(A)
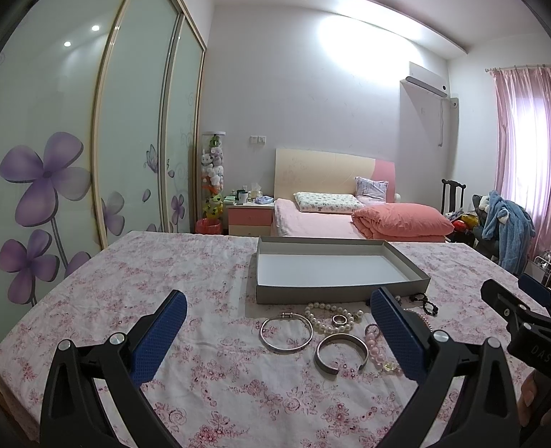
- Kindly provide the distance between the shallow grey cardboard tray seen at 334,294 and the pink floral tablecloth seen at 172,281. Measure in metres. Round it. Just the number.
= 0.3
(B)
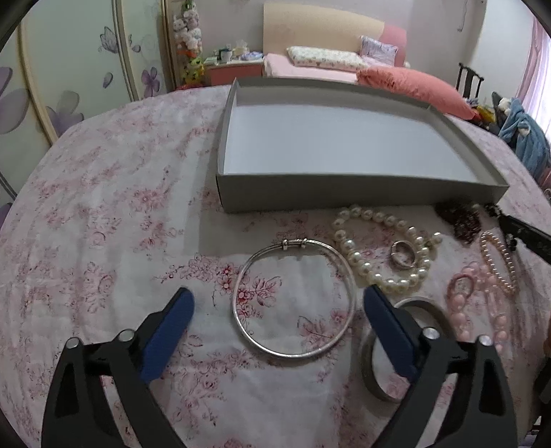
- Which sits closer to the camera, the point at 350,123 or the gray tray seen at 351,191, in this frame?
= gray tray seen at 351,191
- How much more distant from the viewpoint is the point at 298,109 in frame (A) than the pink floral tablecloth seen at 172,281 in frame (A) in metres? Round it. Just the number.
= 1.9
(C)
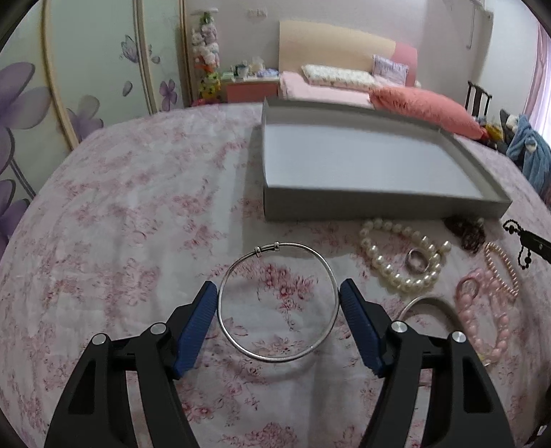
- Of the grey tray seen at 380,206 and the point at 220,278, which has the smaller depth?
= point at 220,278
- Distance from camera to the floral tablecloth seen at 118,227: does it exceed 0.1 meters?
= yes
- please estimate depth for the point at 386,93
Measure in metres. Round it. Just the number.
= 1.1
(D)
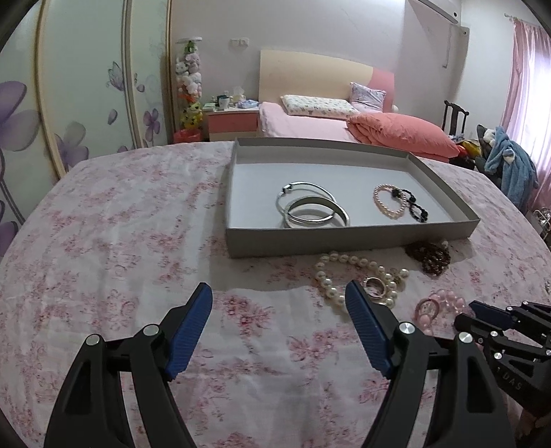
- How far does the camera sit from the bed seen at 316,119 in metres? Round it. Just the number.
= 1.6
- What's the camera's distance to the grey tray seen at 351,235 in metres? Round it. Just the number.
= 0.2
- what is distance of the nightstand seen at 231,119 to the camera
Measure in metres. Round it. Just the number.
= 1.8
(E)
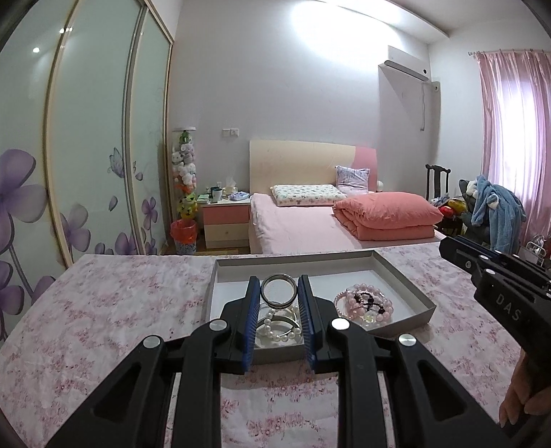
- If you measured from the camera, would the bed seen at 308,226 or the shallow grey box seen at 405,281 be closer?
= shallow grey box
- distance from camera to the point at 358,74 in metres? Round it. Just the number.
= 2.1
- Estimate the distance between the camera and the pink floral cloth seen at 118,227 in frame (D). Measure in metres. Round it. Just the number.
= 0.2
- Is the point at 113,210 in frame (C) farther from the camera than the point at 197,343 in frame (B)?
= yes
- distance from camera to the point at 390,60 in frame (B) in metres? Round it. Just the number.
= 1.5
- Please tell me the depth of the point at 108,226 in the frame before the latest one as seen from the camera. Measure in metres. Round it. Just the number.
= 0.2
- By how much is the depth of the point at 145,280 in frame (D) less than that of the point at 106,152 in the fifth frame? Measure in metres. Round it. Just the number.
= 0.8
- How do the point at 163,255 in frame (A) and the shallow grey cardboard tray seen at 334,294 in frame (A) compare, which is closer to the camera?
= shallow grey cardboard tray seen at 334,294 in frame (A)
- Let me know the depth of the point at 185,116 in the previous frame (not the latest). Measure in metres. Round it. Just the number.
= 1.8
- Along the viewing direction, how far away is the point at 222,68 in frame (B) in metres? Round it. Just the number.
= 1.5
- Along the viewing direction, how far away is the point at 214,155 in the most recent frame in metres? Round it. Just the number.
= 2.2
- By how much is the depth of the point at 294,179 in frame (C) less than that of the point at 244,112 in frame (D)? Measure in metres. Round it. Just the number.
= 1.5
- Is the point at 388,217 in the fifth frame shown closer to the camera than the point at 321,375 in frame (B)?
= no
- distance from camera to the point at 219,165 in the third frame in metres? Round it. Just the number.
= 0.2
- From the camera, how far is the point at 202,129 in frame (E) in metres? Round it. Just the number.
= 2.0
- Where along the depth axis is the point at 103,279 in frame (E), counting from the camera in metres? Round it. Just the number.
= 0.3
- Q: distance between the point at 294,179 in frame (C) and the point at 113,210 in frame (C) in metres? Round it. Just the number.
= 0.2
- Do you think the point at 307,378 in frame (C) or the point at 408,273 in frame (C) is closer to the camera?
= point at 307,378 in frame (C)
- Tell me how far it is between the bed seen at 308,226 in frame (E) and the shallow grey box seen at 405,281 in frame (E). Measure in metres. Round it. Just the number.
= 1.2
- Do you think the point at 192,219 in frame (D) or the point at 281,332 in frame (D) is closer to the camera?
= point at 281,332 in frame (D)
